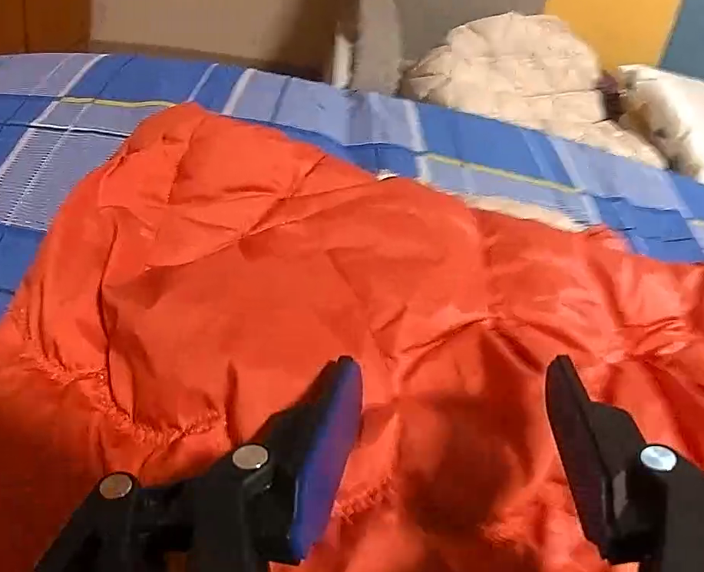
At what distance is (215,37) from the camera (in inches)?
53.78

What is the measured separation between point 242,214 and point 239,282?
1.50 inches

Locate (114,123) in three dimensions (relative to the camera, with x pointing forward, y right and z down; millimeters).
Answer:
(372, -221, -138)

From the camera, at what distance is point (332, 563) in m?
0.115

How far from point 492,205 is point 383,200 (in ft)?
0.729

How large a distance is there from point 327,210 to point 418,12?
94.8cm

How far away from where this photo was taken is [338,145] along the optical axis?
0.412 m

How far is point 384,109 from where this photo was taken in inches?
18.46

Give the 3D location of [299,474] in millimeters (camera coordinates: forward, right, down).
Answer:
(77, -10, 32)

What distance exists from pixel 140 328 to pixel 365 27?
65.8 centimetres

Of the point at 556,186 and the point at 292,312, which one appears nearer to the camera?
the point at 292,312

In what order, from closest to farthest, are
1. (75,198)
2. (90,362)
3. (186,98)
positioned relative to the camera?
1. (90,362)
2. (75,198)
3. (186,98)

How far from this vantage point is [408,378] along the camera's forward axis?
16.5 cm

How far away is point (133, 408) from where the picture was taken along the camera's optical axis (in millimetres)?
144

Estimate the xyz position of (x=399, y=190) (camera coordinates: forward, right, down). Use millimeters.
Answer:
(222, 22, -45)

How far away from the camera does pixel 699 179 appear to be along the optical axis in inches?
29.31

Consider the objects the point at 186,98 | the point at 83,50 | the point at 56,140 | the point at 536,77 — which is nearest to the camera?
the point at 56,140

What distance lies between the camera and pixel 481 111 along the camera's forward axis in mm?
718

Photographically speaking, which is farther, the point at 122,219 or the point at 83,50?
the point at 83,50

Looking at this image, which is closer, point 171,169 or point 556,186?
point 171,169

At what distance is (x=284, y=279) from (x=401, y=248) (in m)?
0.051

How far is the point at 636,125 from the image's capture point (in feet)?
2.887
